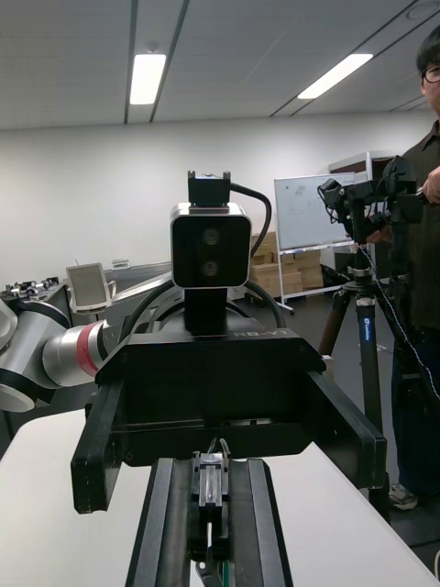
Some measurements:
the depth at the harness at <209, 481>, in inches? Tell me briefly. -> Measured from the camera, the harness at <209, 481> is 3.6 inches away.
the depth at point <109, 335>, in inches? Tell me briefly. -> Measured from the camera, point <109, 335> is 15.0 inches away.
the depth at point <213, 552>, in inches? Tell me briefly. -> Measured from the camera, point <213, 552> is 3.1 inches away.
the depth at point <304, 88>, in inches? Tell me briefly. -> Measured from the camera, point <304, 88> is 172.6 inches away.
